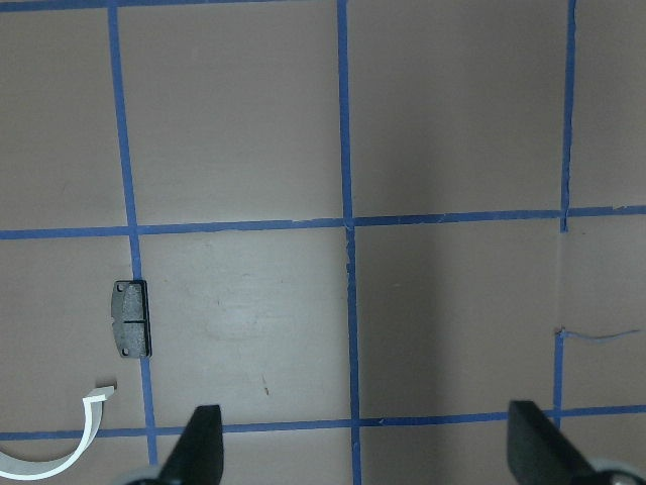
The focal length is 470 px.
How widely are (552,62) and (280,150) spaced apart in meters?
0.308

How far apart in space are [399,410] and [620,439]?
273mm

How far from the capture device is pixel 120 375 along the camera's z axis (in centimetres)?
54.0

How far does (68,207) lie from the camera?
1.681 feet

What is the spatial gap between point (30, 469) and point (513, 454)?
602 millimetres

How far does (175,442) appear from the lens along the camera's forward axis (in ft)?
1.814

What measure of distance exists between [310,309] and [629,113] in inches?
16.28

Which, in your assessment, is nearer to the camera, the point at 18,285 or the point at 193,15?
the point at 193,15

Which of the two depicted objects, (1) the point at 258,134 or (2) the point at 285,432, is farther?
(2) the point at 285,432

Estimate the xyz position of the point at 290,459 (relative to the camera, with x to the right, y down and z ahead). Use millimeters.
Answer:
(-42, 256, 559)

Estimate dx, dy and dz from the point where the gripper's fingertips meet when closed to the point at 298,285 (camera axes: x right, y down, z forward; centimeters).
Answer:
(-4.3, -1.1, 37.0)

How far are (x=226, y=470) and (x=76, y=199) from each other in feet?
1.172

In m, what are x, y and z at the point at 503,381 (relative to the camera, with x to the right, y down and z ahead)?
(0.209, 0.161, 0.551)

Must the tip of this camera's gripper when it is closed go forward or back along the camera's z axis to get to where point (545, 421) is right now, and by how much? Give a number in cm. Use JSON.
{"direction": "back", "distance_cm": 3.2}

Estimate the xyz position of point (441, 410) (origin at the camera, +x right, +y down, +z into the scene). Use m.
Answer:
(0.137, 0.197, 0.554)

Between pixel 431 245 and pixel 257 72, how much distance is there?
0.266 metres

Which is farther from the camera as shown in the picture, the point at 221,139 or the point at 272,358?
the point at 272,358

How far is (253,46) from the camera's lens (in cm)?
49.3

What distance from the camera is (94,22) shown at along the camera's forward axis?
486 millimetres

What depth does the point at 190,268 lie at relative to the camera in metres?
0.525

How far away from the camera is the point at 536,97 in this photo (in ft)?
1.663

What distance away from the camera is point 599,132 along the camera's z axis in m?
0.514

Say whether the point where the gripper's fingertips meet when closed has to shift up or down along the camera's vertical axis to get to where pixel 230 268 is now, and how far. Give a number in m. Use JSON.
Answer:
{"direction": "up", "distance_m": 0.031}

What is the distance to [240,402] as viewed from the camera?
548mm

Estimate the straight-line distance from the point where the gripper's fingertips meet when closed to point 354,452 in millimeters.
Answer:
443
